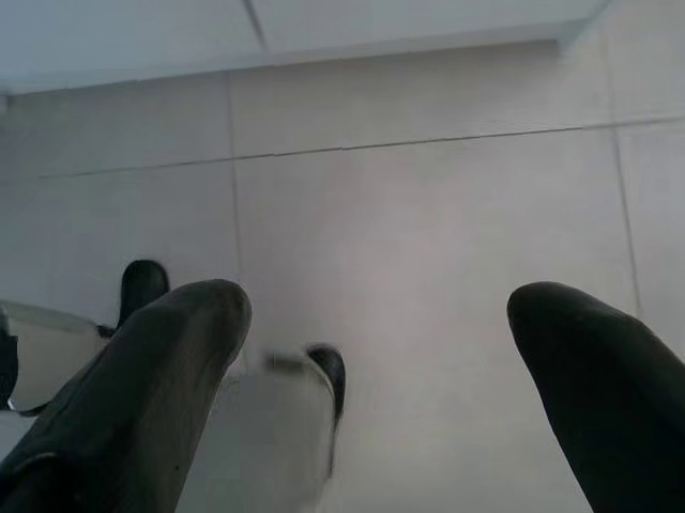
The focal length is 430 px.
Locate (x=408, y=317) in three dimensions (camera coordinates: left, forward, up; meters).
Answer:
(-0.094, 0.619, -0.095)

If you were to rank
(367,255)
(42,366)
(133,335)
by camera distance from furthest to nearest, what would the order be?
(367,255)
(42,366)
(133,335)

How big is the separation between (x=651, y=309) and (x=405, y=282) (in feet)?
1.186

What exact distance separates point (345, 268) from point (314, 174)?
143 millimetres

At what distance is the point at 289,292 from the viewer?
0.624m

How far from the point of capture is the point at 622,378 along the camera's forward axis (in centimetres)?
6.7

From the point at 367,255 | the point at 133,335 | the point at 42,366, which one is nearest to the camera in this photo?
the point at 133,335

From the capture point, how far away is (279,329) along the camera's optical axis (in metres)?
0.620

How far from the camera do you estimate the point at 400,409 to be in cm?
61.4

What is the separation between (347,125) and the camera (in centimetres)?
62.6

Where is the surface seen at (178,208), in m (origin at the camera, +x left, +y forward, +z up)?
(0.237, 0.629, 0.062)

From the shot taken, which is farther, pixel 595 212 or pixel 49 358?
pixel 595 212

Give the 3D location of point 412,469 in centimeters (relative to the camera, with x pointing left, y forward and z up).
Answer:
(-9.9, 61.3, -30.8)

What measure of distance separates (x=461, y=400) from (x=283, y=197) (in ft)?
1.266

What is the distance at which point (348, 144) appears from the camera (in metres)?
0.627

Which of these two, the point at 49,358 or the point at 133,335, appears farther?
the point at 49,358

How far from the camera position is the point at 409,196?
625mm

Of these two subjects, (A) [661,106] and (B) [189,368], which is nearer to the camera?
(B) [189,368]

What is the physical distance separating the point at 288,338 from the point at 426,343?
7.72 inches

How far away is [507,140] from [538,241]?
152 mm

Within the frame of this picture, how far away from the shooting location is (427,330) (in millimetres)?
619

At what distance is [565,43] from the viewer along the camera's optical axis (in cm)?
62.5

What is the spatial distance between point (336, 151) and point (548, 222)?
32.2cm
